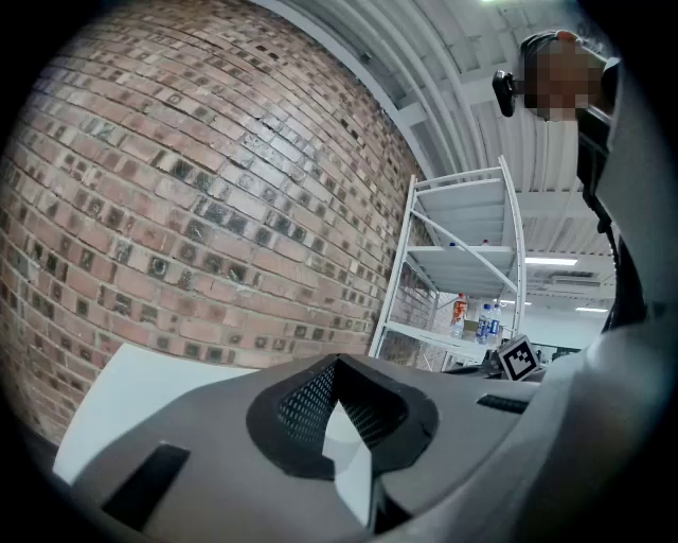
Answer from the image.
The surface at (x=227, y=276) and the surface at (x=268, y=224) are 190 mm apart.
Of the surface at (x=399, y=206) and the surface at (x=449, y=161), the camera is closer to the surface at (x=399, y=206).
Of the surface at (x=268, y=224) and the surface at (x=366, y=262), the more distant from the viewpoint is the surface at (x=366, y=262).
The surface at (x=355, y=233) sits 690 mm from the camera.
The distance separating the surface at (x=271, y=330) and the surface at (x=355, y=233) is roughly 503 mm.
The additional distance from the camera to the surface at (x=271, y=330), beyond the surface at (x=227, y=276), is 86 mm.
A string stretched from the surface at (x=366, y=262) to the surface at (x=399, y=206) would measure 498 mm.
